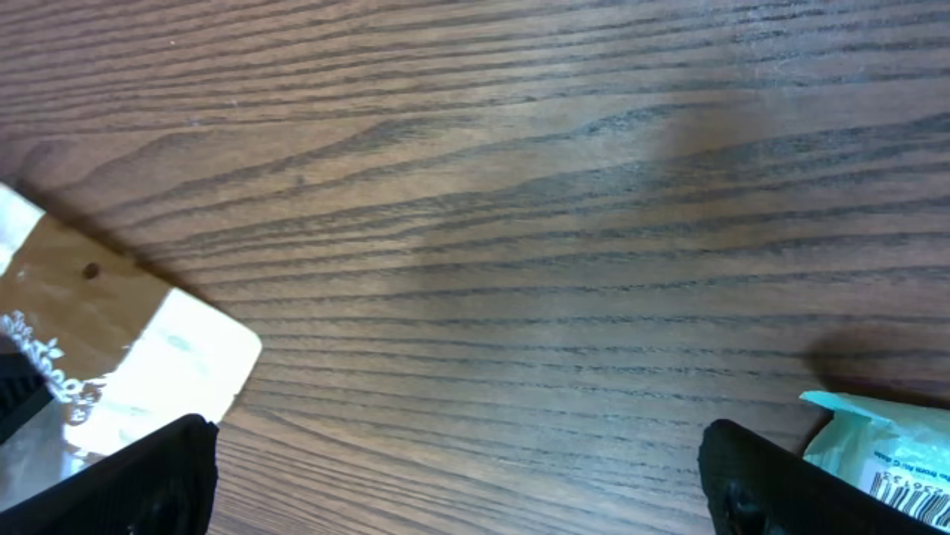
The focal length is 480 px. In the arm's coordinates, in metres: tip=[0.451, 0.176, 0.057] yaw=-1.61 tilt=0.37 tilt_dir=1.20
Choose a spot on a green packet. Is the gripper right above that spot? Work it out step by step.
Green packet: at (882, 445)
Spot straight below the gripper: (540, 320)
Error right in the image ≈ 0.084 m
Error up in the image ≈ -0.010 m
Image right, in the arm's axes = (cos(yaw), sin(yaw)) = (cos(-1.61), sin(-1.61)) = (-0.039, -0.999)
Image up, in the arm's axes = (-sin(yaw), cos(yaw)) = (0.999, -0.039)
Move = error right · image right + error up · image up = 0.084 · (-0.039, -0.999) + (-0.010) · (0.999, -0.039) = (-0.013, -0.084) m
Target = tip + move = (0.451, 0.176) + (-0.013, -0.084) = (0.438, 0.092) m
Distance to move = √((-0.013)² + (-0.084)²) = 0.085 m
Lined up (within 0.02 m)? 0.085 ≥ 0.02, so no
